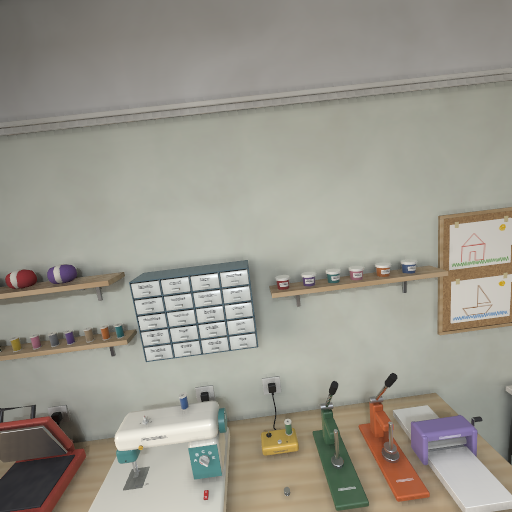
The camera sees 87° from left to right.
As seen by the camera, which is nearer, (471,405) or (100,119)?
(100,119)

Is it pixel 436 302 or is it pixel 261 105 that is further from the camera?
pixel 436 302

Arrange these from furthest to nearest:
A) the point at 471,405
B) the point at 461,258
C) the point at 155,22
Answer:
1. the point at 471,405
2. the point at 461,258
3. the point at 155,22

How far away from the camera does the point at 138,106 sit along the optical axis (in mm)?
1024

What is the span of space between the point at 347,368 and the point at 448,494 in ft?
1.643

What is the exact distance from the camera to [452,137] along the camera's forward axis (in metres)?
1.100

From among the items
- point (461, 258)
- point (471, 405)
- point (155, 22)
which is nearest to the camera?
point (155, 22)

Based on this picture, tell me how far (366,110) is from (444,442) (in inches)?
50.61

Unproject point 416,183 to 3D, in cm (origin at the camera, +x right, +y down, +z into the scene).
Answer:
(67.2, -30.3, 112.6)

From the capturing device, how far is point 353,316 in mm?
1218

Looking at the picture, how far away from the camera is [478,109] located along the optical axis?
42.72 inches

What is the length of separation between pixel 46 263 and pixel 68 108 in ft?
2.021

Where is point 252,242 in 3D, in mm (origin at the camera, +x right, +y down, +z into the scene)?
(-15, -57, 1137)

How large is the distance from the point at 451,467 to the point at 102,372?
1406mm

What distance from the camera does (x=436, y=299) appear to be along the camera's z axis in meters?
1.223

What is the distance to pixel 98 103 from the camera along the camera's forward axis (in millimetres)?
1015

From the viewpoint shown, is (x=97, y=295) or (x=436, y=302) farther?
(x=436, y=302)

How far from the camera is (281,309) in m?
1.196

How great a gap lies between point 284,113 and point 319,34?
1.000ft

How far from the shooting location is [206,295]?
3.323 ft

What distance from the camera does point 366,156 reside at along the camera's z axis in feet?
3.598

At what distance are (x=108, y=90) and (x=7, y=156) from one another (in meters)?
0.467

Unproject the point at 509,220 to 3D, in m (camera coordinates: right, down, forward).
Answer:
(1.096, -0.153, 1.162)
